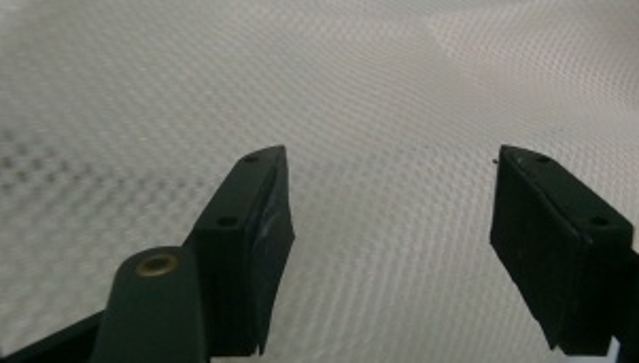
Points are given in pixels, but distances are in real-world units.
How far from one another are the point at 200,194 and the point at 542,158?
0.121 metres

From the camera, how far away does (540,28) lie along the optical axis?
9.84 inches

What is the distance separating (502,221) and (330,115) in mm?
117

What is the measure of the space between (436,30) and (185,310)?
224mm

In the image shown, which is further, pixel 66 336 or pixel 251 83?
pixel 251 83

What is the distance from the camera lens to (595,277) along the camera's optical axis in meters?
0.070

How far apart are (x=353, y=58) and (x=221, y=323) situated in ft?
0.570

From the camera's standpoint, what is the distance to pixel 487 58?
0.244 m

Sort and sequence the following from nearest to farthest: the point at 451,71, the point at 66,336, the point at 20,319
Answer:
the point at 66,336 → the point at 20,319 → the point at 451,71

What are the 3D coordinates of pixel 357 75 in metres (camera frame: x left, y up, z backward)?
(-0.019, 0.052, -0.221)

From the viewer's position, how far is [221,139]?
189mm

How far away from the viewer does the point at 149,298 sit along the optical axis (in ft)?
0.214

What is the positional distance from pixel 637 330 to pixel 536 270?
19 millimetres

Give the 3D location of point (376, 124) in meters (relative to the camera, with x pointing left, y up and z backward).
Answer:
(-0.026, 0.026, -0.207)

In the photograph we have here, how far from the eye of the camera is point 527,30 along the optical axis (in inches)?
9.83

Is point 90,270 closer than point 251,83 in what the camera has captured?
Yes

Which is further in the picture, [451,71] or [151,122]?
[451,71]

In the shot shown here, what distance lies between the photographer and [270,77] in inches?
8.27

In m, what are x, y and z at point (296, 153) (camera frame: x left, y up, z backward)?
(0.009, 0.012, -0.193)

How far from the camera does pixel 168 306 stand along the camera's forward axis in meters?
0.064

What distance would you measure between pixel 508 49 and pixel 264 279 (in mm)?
220

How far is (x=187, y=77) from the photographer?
0.648 feet

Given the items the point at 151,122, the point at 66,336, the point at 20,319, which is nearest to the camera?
the point at 66,336
